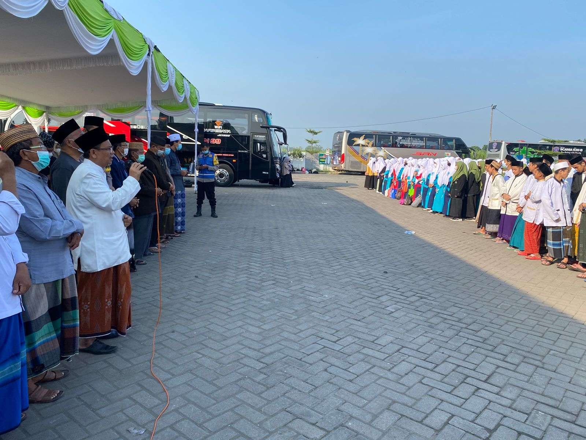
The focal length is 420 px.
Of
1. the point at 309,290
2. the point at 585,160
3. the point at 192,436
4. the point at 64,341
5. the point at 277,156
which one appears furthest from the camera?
the point at 277,156

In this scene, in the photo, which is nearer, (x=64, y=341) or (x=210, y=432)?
(x=210, y=432)

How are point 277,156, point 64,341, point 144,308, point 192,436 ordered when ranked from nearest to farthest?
point 192,436, point 64,341, point 144,308, point 277,156

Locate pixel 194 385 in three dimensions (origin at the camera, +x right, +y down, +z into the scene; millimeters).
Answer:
(-687, 1158, 2926)

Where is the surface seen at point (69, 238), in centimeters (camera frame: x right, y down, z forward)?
(-153, 13, 286)

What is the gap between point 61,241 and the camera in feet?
9.21

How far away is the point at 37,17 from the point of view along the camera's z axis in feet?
16.2

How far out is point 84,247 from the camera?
315cm

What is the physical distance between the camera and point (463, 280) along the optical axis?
5.85 m

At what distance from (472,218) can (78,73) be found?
10.5 meters

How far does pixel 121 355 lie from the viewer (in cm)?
333

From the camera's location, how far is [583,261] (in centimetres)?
628

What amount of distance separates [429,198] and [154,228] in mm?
9567

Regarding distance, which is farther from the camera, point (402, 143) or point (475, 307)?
point (402, 143)

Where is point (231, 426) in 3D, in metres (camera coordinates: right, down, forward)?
(-0.37, 1.23, 2.50)

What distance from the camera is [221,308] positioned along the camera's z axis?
14.4 feet

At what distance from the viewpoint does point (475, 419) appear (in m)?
2.66

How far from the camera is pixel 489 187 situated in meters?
9.19

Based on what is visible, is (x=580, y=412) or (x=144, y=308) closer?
(x=580, y=412)

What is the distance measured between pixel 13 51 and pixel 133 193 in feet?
16.9

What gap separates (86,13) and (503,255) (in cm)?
739

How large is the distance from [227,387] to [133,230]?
356 centimetres

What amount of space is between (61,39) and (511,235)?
8538 mm
